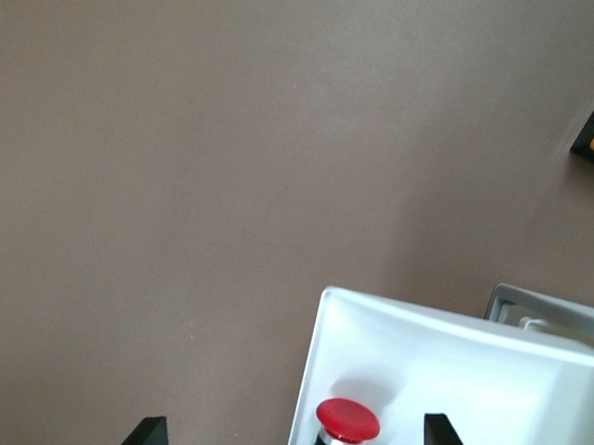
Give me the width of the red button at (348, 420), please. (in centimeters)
Roughly 3.6 centimeters.
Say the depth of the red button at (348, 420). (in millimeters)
Depth: 249 millimeters.
